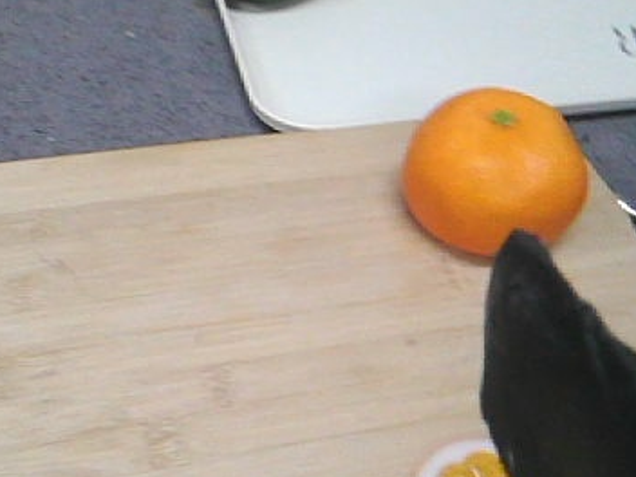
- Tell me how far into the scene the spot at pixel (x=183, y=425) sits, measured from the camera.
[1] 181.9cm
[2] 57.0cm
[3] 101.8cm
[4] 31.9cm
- 4
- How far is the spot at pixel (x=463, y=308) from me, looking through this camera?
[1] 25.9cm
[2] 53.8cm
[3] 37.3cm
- 3
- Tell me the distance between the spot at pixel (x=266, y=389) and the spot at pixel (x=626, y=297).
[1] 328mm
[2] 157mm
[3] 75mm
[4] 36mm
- 2
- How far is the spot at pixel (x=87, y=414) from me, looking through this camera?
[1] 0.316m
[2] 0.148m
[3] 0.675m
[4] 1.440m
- 1
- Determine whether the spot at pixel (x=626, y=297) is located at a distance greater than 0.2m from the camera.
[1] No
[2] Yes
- 2
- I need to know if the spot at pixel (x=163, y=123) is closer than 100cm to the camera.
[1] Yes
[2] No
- 1
